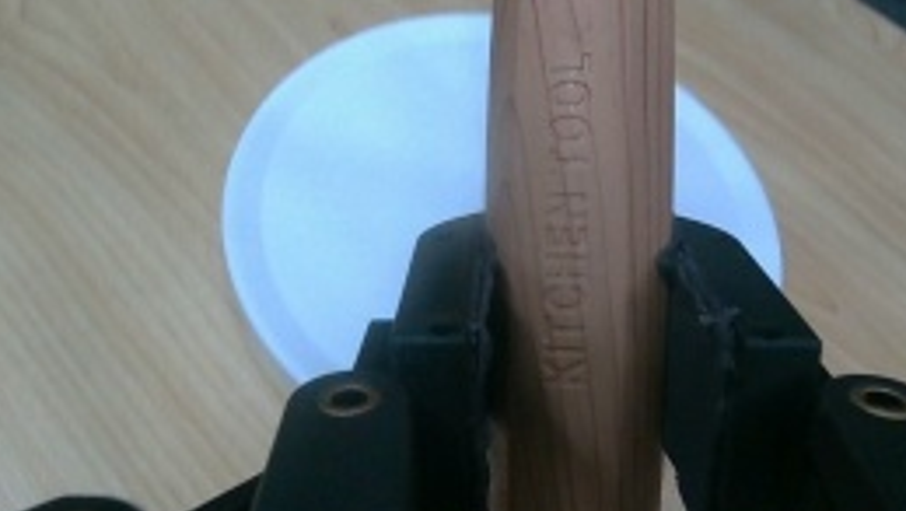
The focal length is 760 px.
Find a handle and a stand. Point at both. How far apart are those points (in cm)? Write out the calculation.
Handle: pixel (582, 264), depth: about 9.2 cm
Stand: pixel (334, 180), depth: about 27.8 cm
Gap in the image plane: about 7.4 cm
Depth gap = 27.8 - 9.2 = 18.6 cm
Straight-line distance = sqrt(gap in the image plane^2 + depth gap^2) = sqrt(7.4^2 + 18.6^2) = 20.0 cm
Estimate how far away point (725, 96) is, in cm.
35.4
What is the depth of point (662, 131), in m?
0.095
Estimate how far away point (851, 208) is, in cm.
32.6
